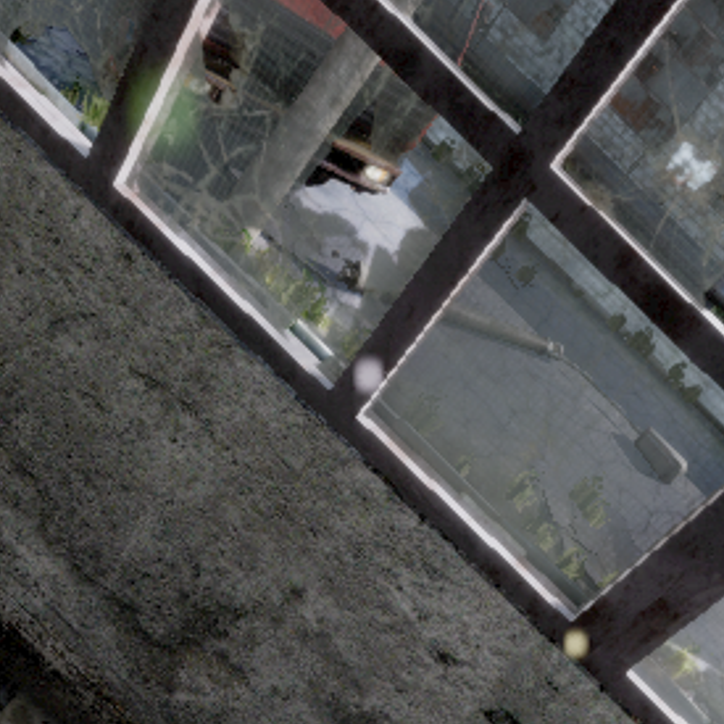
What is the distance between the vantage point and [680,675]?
8.37 metres

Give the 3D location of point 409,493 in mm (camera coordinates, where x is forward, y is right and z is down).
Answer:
(3353, 198, 539)

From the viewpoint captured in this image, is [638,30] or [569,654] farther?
[569,654]

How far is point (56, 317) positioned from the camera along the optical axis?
12.9 feet

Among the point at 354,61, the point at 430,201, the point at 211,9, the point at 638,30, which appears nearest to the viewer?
the point at 638,30

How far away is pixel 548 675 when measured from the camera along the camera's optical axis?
10.4ft

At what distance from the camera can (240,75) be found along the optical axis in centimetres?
974

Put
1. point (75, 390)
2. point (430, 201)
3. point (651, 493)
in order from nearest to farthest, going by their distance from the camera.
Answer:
1. point (75, 390)
2. point (651, 493)
3. point (430, 201)

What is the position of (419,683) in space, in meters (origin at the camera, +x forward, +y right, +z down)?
(3.48, 0.25, 1.40)

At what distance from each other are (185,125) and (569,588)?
296 inches

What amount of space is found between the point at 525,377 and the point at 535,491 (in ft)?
8.85

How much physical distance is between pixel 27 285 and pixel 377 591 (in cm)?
198

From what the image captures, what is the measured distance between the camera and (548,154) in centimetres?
284

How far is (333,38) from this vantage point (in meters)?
9.60

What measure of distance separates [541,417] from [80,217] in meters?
8.67

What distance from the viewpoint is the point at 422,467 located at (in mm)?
3388

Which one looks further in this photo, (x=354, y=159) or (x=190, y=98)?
(x=354, y=159)

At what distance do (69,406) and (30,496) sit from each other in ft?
1.97

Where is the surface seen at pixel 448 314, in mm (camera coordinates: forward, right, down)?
(11727, 1236, -569)

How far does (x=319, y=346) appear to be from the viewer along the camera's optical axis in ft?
30.5

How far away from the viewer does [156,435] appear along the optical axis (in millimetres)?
3840

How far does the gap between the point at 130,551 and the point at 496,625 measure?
1832 millimetres
